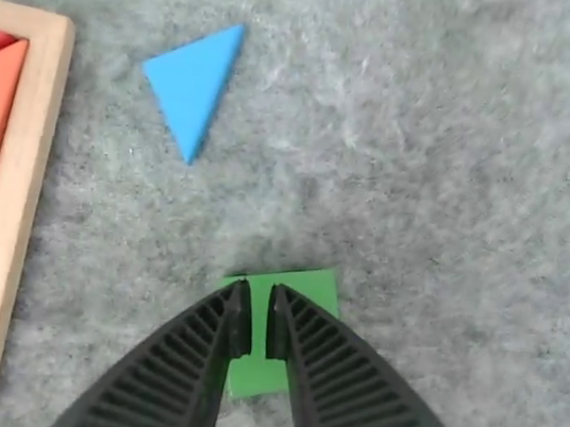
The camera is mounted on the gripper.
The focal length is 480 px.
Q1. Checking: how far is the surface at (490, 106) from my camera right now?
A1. The depth is 16.9 cm.

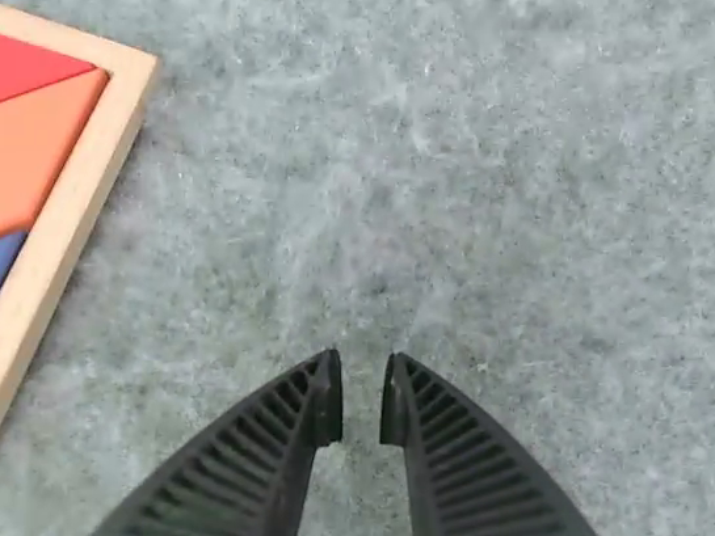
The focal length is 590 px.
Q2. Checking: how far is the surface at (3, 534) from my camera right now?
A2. The depth is 13.8 cm.

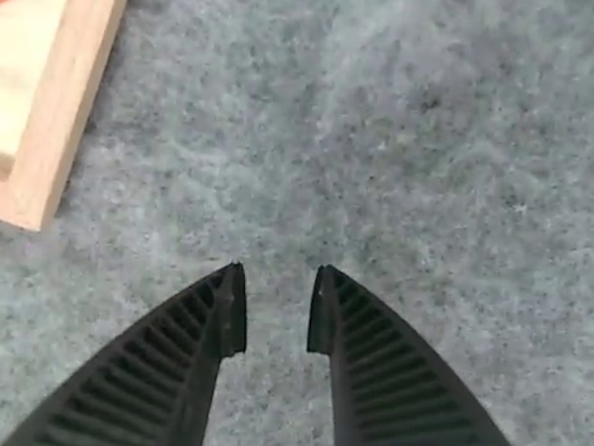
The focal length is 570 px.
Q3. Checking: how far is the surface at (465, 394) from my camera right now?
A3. The depth is 9.5 cm.

